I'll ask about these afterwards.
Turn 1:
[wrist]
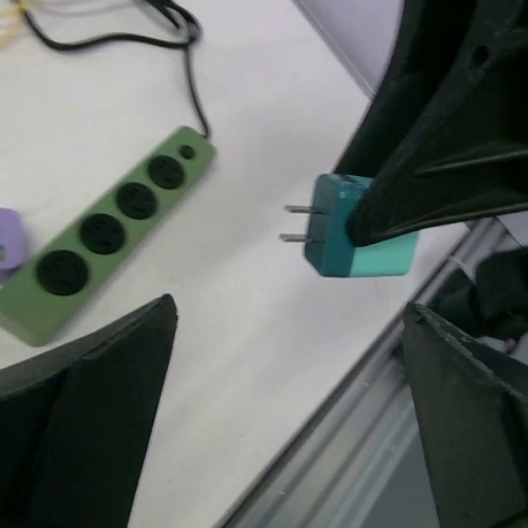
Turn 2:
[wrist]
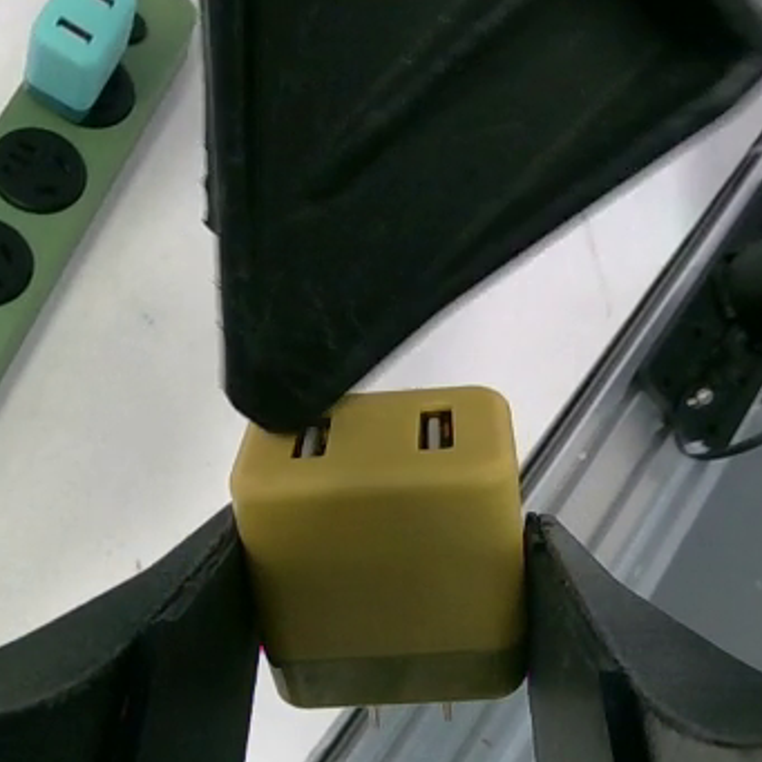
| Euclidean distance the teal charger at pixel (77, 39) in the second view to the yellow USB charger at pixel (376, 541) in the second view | 28.2 cm |
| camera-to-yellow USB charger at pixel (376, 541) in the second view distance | 12.0 cm |
